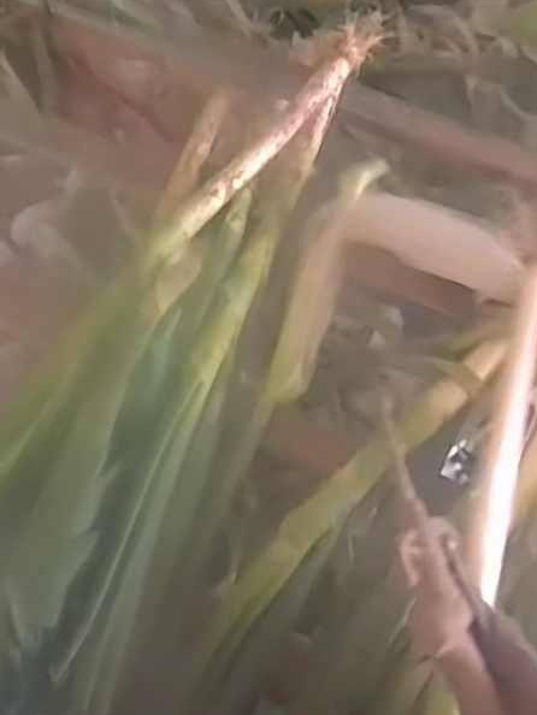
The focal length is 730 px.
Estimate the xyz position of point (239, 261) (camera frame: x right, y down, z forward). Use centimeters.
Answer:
(-2.5, -7.7, 58.6)

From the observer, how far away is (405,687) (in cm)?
46.6

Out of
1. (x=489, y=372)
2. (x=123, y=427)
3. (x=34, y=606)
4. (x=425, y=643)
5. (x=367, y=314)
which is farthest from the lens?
(x=367, y=314)

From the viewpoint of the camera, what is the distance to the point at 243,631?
478 millimetres

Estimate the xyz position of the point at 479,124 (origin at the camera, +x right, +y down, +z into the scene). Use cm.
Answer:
(25.3, -28.3, 90.3)

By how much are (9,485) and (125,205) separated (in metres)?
0.59

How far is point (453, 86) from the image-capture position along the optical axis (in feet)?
3.01

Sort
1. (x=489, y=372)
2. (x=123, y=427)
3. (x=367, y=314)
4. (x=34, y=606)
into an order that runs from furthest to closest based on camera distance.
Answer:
1. (x=367, y=314)
2. (x=489, y=372)
3. (x=123, y=427)
4. (x=34, y=606)

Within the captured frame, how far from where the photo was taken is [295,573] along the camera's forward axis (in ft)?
1.64

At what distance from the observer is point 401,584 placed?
14.56 inches

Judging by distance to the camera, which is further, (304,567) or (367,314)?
(367,314)

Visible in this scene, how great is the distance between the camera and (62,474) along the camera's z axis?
1.564 feet

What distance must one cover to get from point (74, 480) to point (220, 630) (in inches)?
5.42

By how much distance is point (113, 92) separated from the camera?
40.08 inches

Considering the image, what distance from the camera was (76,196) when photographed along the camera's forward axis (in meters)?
0.96

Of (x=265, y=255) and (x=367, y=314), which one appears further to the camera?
(x=367, y=314)

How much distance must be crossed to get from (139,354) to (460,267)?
0.28m

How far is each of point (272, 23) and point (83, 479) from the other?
2.640 feet

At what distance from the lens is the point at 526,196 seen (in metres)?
0.65

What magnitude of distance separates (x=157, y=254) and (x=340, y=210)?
0.17 m

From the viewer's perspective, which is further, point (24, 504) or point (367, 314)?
point (367, 314)

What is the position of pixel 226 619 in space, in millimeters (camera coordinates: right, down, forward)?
(-29, 172, 478)

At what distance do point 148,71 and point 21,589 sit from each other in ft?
2.67
